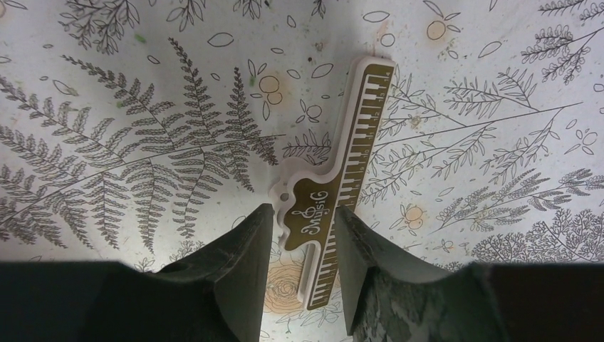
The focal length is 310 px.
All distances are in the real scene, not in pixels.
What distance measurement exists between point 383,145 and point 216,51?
0.09m

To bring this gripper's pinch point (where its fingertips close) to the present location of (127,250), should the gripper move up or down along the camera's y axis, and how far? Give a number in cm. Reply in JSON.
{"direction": "down", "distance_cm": 2.3}

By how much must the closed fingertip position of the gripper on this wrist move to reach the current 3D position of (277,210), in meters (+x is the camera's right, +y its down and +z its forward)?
(-0.014, 0.001, 0.014)

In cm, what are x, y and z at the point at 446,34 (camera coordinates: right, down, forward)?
(6.4, -6.4, 13.9)

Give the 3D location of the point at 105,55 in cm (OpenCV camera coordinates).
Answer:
(-8.2, -4.9, 12.6)

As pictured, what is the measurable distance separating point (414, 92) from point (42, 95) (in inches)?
6.51

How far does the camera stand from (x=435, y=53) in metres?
0.14

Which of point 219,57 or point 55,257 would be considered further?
point 55,257

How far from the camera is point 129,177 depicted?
0.489ft

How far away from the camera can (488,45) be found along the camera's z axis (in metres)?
0.14

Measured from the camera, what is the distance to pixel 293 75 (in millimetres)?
138

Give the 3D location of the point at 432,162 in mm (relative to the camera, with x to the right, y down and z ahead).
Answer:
(69, -7, 166)

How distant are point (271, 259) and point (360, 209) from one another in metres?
0.06

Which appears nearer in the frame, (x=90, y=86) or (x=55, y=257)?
(x=90, y=86)

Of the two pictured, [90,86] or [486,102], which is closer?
[90,86]

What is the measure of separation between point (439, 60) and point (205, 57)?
0.348ft

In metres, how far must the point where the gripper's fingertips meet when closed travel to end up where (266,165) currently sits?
0.03

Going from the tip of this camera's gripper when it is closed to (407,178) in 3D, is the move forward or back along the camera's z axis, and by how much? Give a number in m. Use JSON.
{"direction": "forward", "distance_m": 0.019}

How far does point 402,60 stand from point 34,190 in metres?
0.18

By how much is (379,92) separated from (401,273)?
0.09 meters

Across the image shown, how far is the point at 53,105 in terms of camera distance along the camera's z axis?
13.1cm

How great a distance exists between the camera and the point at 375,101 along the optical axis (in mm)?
139

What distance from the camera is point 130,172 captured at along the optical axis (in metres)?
0.15

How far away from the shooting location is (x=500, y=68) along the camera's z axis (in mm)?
148

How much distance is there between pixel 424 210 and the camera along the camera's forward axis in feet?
0.59
